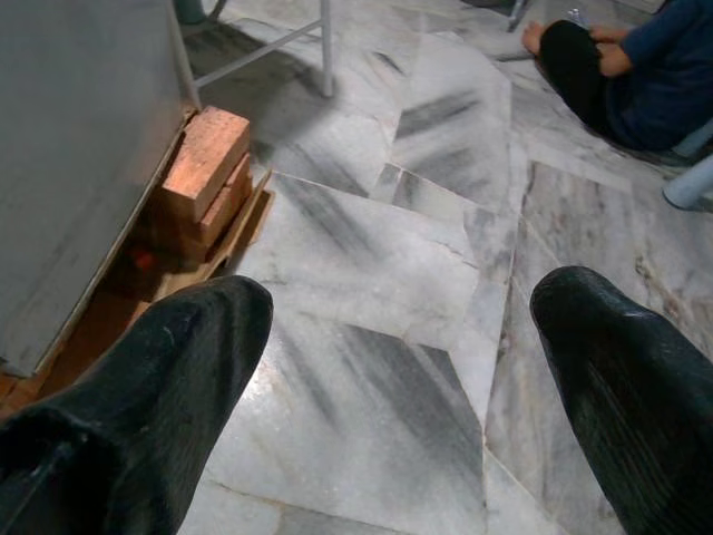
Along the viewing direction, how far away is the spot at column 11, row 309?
About 42.6 cm from the camera.
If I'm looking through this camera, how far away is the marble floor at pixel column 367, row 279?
Somewhere near 90.2 cm.
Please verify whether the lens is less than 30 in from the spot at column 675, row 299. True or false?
False.
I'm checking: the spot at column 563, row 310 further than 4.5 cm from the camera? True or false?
True.
